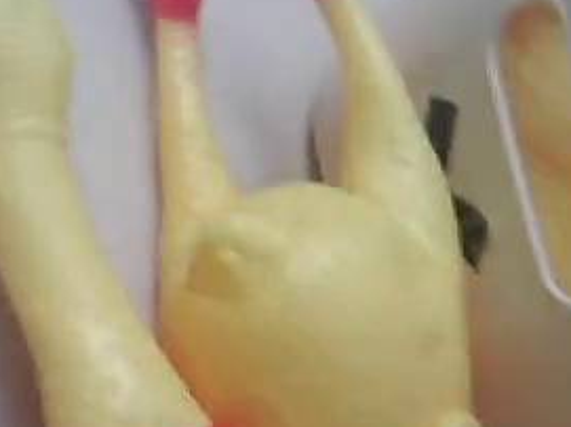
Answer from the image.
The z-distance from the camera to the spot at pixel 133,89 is 34.2 cm.
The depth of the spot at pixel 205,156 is 32.8 cm.
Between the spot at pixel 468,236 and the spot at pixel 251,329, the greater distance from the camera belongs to the spot at pixel 468,236.
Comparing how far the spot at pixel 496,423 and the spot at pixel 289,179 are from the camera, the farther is the spot at pixel 289,179.
